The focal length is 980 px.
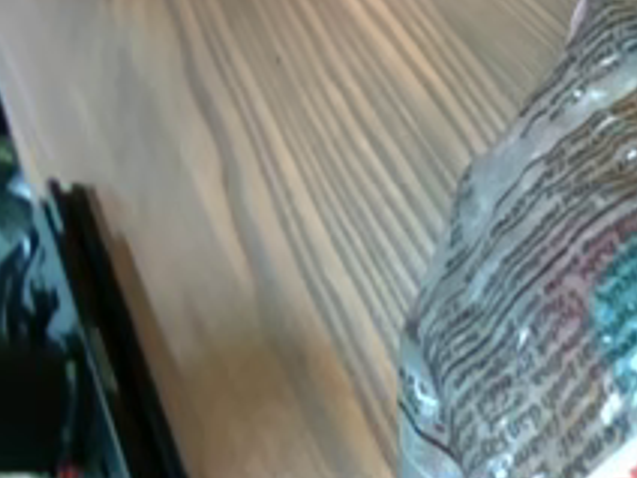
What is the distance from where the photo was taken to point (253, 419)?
1.330ft

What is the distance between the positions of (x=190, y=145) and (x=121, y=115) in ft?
0.295

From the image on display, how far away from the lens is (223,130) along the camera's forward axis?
1.515 feet

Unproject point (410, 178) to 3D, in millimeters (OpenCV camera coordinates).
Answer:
(32, -21, 339)

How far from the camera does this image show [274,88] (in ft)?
1.401

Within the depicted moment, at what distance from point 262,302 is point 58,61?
0.316 meters

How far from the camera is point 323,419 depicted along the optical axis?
0.365m

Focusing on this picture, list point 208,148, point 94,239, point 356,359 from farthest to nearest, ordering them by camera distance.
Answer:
point 94,239 > point 208,148 > point 356,359

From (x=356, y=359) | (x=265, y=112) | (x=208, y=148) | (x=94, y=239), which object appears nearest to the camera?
(x=356, y=359)

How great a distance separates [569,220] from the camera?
9.0 centimetres

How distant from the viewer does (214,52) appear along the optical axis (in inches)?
18.83

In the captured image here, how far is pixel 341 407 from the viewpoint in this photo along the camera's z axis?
0.356 metres

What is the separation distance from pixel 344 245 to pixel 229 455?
109 millimetres

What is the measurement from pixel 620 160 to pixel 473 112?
0.228 metres

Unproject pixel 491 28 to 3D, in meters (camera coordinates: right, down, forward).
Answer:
(0.056, -0.068, 0.313)

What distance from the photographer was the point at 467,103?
0.319 meters

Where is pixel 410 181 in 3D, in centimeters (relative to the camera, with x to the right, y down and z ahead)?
(3.2, -2.0, 33.9)

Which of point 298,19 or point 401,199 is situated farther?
point 298,19

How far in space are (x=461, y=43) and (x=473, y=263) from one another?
0.237m

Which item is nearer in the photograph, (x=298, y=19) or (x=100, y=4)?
(x=298, y=19)

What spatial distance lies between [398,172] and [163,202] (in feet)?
0.611

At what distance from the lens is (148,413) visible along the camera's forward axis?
1.547 feet

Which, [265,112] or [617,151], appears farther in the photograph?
[265,112]
